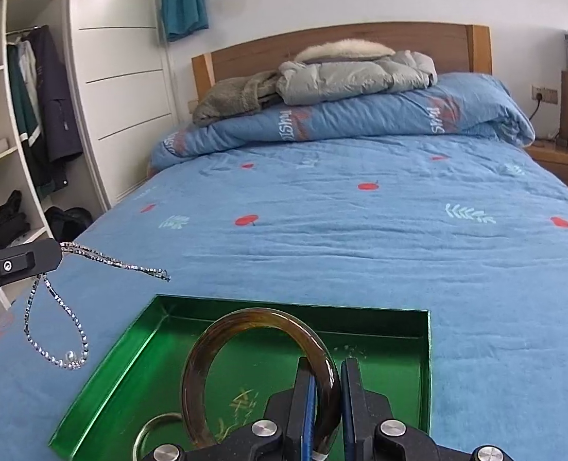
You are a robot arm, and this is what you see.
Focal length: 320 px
more distant: the surface at (x=560, y=142) or the surface at (x=435, y=348): the surface at (x=560, y=142)
the surface at (x=139, y=347)-the surface at (x=240, y=405) closer to camera: the surface at (x=240, y=405)
the blue printed bedcover located at (x=372, y=241) camera range: 43.2 centimetres
